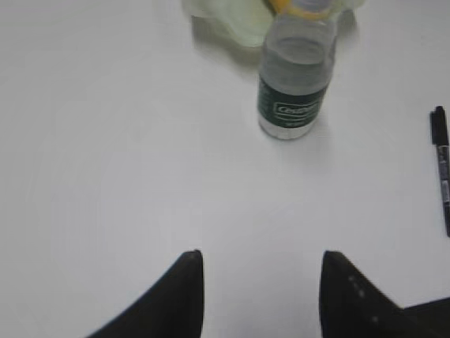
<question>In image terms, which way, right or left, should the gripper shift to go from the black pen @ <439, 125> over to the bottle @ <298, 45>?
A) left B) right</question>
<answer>A)</answer>
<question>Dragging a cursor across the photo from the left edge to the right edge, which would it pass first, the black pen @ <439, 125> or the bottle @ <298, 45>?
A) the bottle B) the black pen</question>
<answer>A)</answer>
